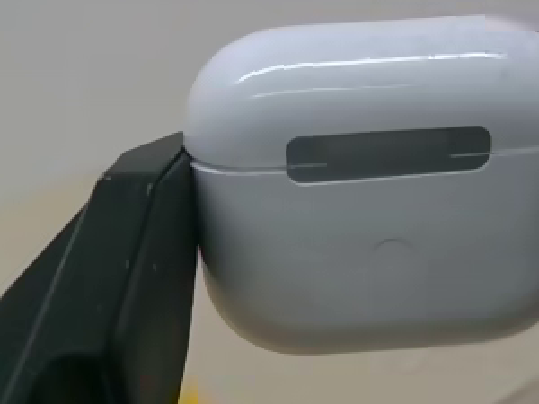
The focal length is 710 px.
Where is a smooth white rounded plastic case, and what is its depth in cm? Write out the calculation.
Pixel: (383, 182)
Edge pixels: (374, 22), (395, 346)
Apparent span = √((395 − 374)² + (346 − 22)²) = 325 px
Physical span ≈ 4.2 cm
Distance from the camera = focal length × physical span ÷ apparent span = 710 × 4.2 ÷ 325 = 9.2 cm
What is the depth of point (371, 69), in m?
0.084
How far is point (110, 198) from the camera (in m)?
0.078
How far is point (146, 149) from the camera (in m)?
0.090
